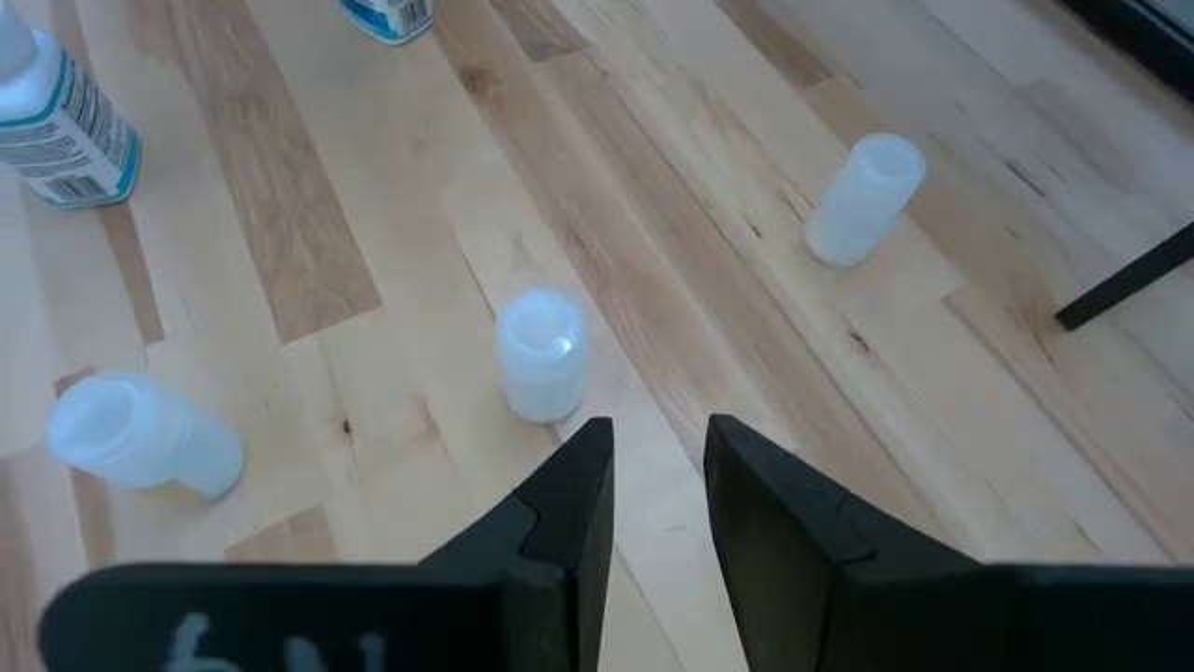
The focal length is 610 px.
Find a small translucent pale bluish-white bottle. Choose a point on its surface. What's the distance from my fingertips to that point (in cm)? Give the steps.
Where the fingertips would meet: at (661, 442), depth ≈ 10.9 cm
Small translucent pale bluish-white bottle: at (541, 320), depth ≈ 21.4 cm
Forward = object depth − fingertip depth = 21.4 − 10.9 = 10.5 cm
Right of the fingertips ≈ -3.2 cm
Down from the fingertips ≈ -2.5 cm
Distance = √(forward² + right² + down²) = √(10.5² + (-3.2)² + (-2.5)²) = 11.3 cm
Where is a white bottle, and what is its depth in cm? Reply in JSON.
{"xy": [68, 140], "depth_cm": 26.2}
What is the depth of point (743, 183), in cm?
32.8
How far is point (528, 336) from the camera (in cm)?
21.0
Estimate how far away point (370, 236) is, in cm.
29.9
